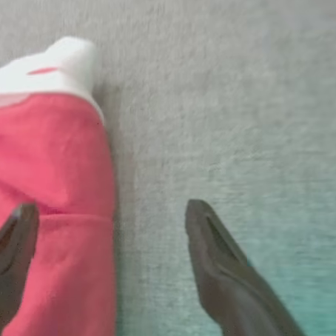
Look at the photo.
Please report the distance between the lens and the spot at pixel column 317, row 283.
Depth: 11.0cm.
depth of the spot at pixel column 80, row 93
I'd say 12.3cm.
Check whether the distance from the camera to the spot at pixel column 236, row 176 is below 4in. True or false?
false
